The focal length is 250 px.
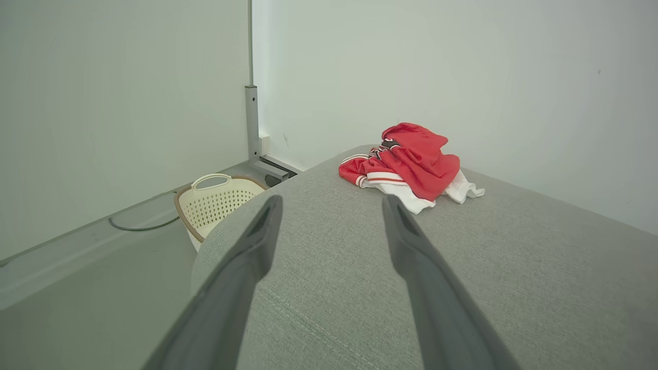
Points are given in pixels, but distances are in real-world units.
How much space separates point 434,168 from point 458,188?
0.05 metres

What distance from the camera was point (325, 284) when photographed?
267 mm

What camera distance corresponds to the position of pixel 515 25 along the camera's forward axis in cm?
53.9

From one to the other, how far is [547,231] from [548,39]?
1.523 ft

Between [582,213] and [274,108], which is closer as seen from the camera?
[582,213]

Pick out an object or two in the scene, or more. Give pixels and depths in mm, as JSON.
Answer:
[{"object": "garment", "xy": [410, 164], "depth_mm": 378}, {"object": "basket", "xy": [218, 203], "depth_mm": 789}]

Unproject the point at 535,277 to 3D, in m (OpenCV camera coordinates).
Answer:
(0.227, 0.091, 0.268)

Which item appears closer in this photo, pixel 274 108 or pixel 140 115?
pixel 140 115

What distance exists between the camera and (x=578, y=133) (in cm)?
54.4

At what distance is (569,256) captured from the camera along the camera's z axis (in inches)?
11.70

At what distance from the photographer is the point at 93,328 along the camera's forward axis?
493 mm

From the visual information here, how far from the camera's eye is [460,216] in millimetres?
353

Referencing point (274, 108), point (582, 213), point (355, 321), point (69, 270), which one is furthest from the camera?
point (274, 108)

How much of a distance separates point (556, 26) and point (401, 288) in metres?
0.66

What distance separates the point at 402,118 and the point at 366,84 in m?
0.16

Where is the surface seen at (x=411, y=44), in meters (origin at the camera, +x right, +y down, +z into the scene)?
(0.220, -0.411, 0.668)

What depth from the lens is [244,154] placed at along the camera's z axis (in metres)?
1.01

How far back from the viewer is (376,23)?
0.70m
